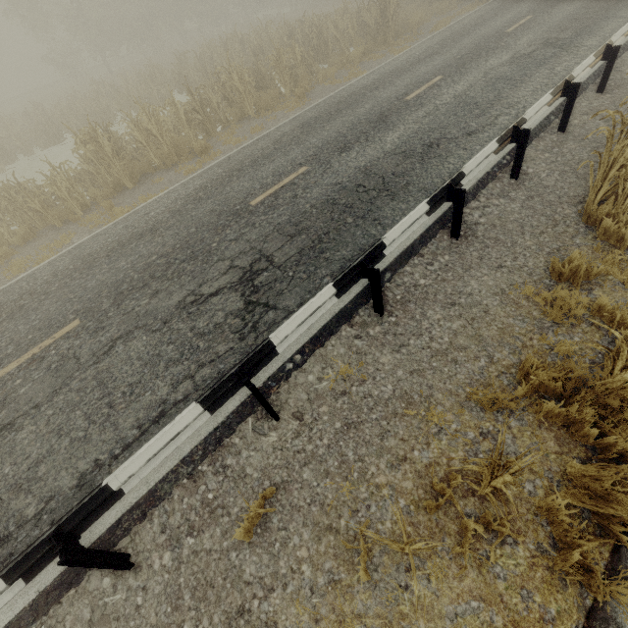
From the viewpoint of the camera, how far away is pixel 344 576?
2.78 metres

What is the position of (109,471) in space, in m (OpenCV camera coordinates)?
(-2.44, 1.88, 3.74)

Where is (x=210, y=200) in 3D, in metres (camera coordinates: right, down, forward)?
(-2.55, -2.79, 7.73)

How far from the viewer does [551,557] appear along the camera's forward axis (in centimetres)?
259

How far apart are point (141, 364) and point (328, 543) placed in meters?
3.50

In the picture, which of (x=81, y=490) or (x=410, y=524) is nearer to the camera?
(x=410, y=524)

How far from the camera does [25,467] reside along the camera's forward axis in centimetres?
399

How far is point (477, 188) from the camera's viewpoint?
19.1 feet

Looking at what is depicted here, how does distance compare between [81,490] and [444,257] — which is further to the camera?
[444,257]

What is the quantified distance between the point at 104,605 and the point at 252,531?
1550 mm

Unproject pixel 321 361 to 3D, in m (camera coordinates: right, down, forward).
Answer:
(0.10, 0.64, 4.24)

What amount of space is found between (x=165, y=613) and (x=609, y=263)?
645cm

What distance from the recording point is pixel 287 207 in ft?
21.8

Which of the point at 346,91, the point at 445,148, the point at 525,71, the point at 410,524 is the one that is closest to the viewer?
the point at 410,524

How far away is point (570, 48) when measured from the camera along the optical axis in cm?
885

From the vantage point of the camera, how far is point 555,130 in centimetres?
663

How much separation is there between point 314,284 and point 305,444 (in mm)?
2441

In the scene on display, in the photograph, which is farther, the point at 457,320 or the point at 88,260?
the point at 88,260

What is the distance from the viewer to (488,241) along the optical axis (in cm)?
502

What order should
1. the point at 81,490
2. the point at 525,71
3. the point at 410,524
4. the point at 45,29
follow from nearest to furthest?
the point at 410,524 < the point at 81,490 < the point at 525,71 < the point at 45,29

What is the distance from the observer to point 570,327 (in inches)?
149

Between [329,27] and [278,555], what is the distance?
2151 centimetres

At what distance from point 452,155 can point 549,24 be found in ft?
29.5
